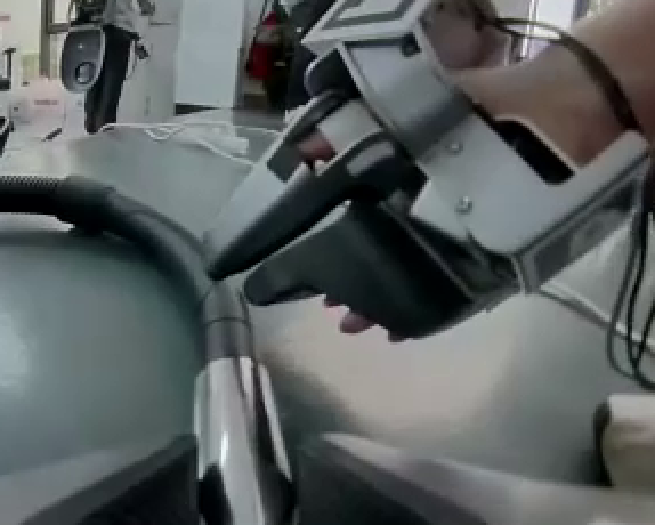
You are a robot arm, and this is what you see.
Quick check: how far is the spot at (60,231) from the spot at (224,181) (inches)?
Approx. 10.9 inches

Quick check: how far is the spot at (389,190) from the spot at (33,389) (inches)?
Approx. 7.9 inches

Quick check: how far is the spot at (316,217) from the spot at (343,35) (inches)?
Approx. 3.2 inches

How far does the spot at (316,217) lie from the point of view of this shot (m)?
Approx. 0.152 meters

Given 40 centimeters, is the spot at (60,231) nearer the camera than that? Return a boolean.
True

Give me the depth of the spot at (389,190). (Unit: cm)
Approx. 16.3 centimeters

